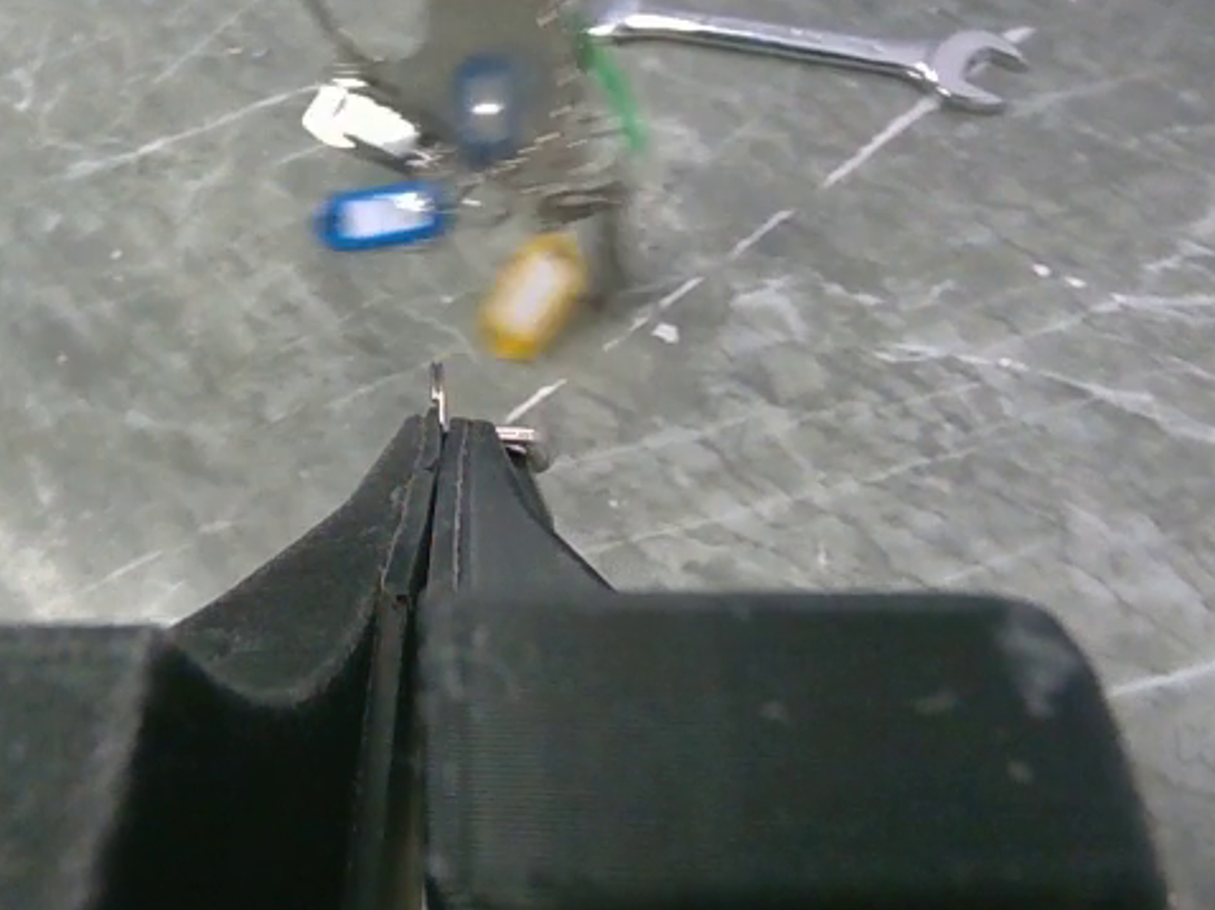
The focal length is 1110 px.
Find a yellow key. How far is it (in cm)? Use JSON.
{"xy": [540, 288], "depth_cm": 37.0}
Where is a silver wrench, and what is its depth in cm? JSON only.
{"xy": [936, 64], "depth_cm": 39.0}
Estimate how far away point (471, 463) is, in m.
0.122
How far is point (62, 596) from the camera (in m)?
0.361
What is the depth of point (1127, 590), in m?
0.309
